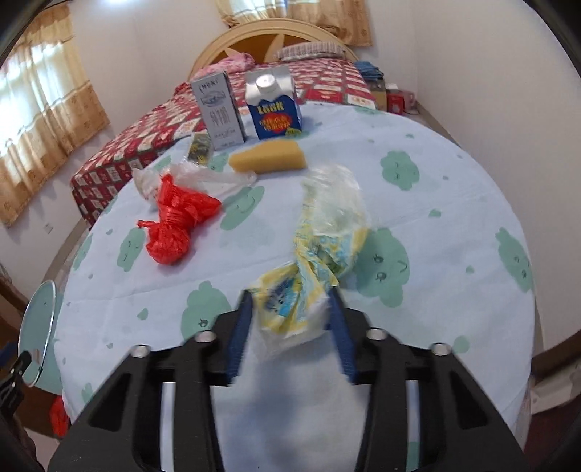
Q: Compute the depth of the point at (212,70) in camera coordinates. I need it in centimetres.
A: Roughly 161.0 centimetres.
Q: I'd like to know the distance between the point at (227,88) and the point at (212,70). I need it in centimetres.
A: Roughly 201.2 centimetres.
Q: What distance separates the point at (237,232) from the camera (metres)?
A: Roughly 0.205 metres.
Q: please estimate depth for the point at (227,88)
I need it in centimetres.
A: Roughly 27.3 centimetres.
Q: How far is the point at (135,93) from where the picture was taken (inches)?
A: Roughly 72.1 inches.
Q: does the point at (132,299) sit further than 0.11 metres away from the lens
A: Yes.
